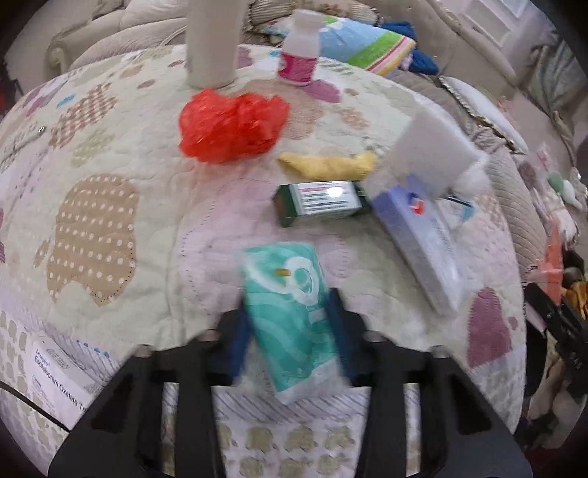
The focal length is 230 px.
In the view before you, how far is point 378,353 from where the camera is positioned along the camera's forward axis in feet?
0.225

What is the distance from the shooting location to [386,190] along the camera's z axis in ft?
0.467

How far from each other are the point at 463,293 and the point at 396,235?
0.108 meters

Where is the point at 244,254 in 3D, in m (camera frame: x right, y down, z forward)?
(-0.024, 0.007, 0.117)

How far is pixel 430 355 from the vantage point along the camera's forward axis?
2.56 inches

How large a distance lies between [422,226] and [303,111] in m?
0.173

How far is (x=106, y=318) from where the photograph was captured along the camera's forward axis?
104 millimetres

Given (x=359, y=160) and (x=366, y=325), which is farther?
(x=359, y=160)

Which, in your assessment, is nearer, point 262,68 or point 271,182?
point 271,182

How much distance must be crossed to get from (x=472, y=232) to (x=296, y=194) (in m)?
0.223

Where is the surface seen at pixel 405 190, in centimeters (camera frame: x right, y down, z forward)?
(8.3, -3.6, 14.7)

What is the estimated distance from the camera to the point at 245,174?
16.9 centimetres

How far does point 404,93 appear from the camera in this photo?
33.1 centimetres

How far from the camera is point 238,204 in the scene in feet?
0.515

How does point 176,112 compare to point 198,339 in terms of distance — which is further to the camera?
point 176,112

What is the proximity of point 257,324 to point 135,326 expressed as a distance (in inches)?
3.20

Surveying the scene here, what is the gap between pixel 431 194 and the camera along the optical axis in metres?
0.159

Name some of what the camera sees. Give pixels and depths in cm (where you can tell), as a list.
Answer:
- crumpled red plastic bag (231,125): 12.6 cm
- teal tissue pack (290,316): 10.4 cm
- patchwork quilt (110,153): 15.3 cm
- beige cylinder (213,41)
- long pale blue carton (422,243): 13.9 cm
- yellow wrapper (331,164): 16.8 cm
